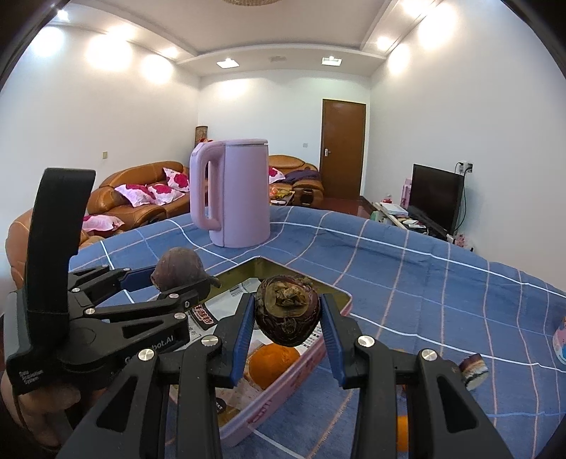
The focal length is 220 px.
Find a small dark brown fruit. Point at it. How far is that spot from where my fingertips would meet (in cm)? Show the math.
Where the fingertips would meet: at (286, 302), depth ≈ 12.9 cm
Small dark brown fruit: at (287, 306), depth ≈ 10.7 cm
Forward = object depth - fingertip depth = 10.7 - 12.9 = -2.2 cm
Right of the fingertips ≈ 0.0 cm
Down from the fingertips ≈ -0.4 cm
Total distance = √(forward² + right² + down²) = √((-2.2)² + 0.0² + (-0.4)²) = 2.2 cm
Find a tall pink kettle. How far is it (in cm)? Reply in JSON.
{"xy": [236, 220], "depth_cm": 41.4}
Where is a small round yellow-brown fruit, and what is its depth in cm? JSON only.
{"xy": [270, 361], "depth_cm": 15.5}
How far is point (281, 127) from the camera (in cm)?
380.7
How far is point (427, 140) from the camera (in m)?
1.682
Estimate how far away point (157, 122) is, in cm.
265.3
